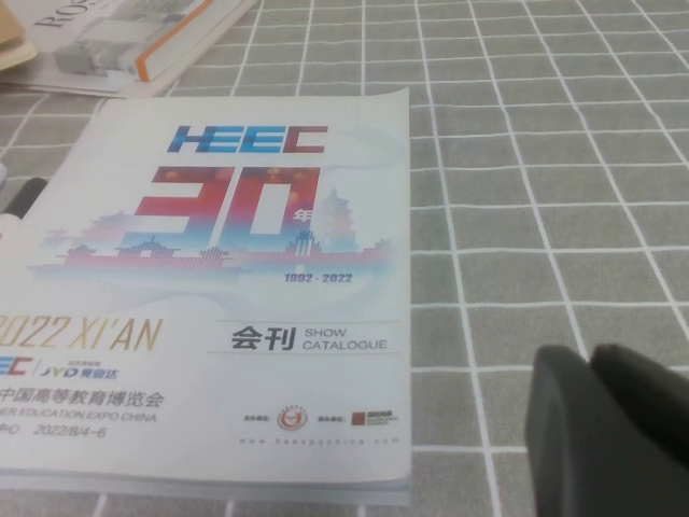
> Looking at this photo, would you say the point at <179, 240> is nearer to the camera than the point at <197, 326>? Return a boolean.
False
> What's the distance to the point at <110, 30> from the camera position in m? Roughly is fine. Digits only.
0.55
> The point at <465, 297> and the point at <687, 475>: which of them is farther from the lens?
point at <465, 297>
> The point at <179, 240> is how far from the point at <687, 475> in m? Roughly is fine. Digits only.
0.30
